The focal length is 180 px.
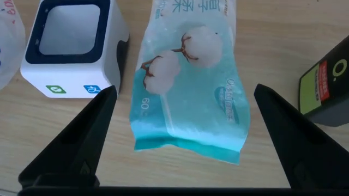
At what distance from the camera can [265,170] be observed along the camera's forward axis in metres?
0.187

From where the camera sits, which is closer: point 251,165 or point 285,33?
point 251,165

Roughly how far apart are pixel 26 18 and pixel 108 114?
32.3cm

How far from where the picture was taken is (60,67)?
0.187 m

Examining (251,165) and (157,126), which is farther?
(251,165)

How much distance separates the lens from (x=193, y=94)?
0.526 ft

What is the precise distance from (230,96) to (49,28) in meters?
0.217

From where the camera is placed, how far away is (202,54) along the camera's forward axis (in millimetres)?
173

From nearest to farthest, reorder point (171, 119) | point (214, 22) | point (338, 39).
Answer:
1. point (171, 119)
2. point (214, 22)
3. point (338, 39)

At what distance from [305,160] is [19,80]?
334 millimetres

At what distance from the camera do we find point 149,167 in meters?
0.197

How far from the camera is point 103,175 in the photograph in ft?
0.651

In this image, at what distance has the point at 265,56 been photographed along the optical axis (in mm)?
242

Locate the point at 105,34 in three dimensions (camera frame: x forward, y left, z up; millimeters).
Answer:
(197, 75, 72)

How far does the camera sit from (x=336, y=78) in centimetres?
16.4

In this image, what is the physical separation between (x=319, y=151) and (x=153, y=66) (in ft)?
0.466

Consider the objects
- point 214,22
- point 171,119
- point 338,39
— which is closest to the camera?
point 171,119

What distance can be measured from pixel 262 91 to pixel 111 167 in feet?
0.568

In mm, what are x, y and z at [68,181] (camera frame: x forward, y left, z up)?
(63, 37, -29)

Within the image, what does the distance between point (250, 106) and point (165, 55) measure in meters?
0.119

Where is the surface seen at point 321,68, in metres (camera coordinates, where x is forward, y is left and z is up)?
(0.187, -0.154, 0.032)

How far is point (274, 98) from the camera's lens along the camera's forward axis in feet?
0.344

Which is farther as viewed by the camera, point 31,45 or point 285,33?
point 285,33
